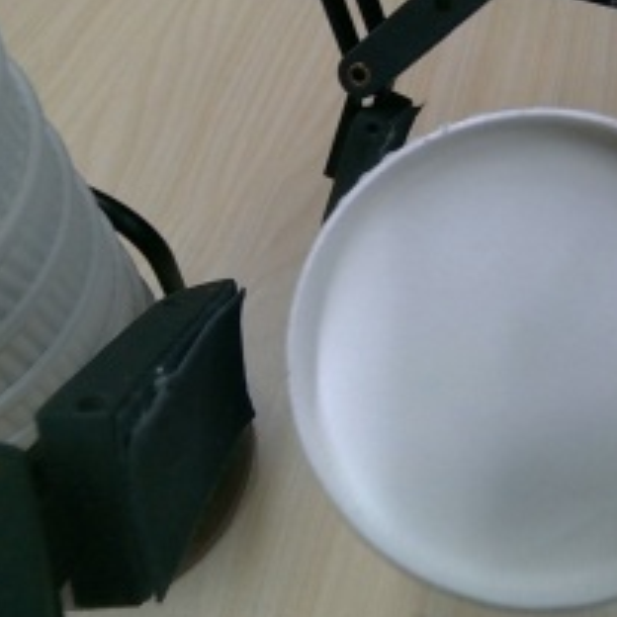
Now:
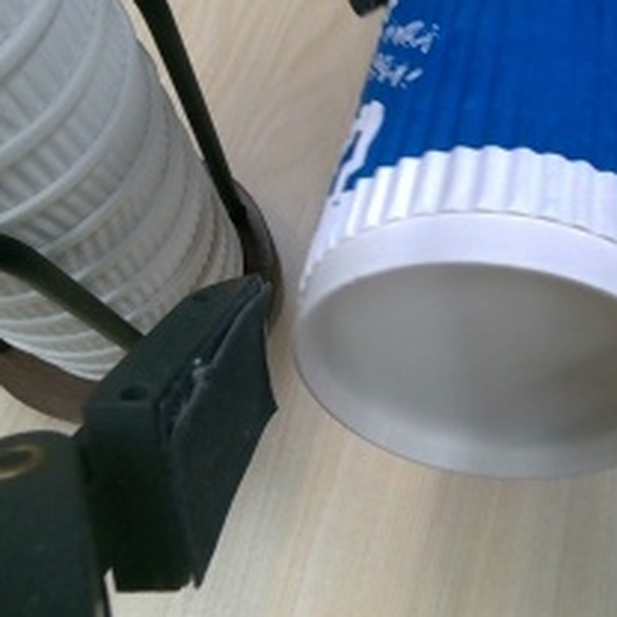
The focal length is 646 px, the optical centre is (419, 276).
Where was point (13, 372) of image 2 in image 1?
out of view
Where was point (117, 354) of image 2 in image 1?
hidden
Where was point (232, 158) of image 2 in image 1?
hidden
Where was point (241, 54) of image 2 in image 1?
[227, 228]
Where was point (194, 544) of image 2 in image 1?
on the gripper
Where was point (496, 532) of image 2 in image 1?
out of view
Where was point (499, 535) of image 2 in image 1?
out of view
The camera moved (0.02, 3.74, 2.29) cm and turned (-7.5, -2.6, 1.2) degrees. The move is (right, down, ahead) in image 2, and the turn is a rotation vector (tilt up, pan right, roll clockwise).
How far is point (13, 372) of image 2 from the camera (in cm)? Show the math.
Same point in image 1: out of view, so can't triangulate
Depth ≈ 21.8 cm
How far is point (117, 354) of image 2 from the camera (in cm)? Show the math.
Same point in image 1: hidden, so can't triangulate
Depth ≈ 18.9 cm
